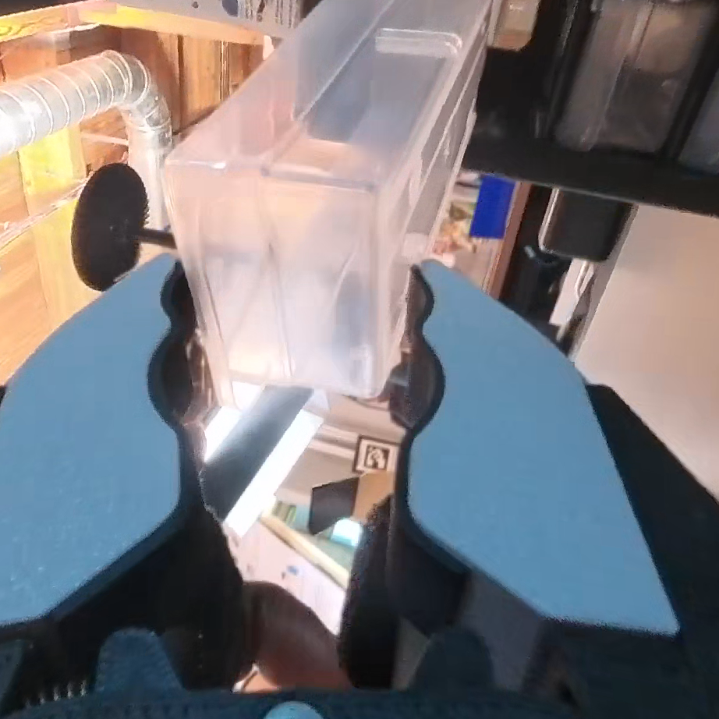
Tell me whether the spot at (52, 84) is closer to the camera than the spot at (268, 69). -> no
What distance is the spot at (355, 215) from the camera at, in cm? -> roughly 10.8 centimetres
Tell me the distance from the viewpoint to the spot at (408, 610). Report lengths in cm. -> roughly 8.0 centimetres
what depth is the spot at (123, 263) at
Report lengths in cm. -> roughly 195.1 centimetres
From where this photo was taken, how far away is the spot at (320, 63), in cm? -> roughly 14.0 centimetres
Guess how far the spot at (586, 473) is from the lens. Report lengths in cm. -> roughly 8.2 centimetres
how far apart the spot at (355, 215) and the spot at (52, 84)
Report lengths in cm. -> roughly 301.2 centimetres
